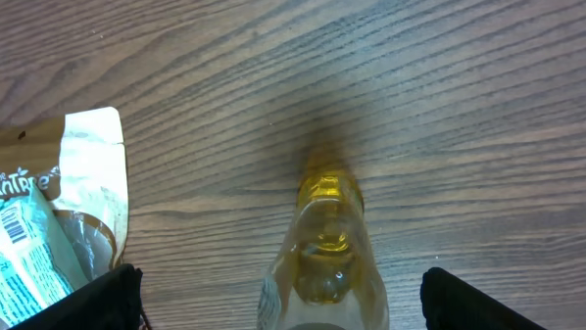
the spot at x=552, y=156 to the spot at x=118, y=162 dist (cm): 29.7
distance from the spot at x=580, y=195 to the spot at x=513, y=208 (cm): 3.9
d(the spot at x=540, y=230, the spot at x=553, y=326) (cm): 7.1
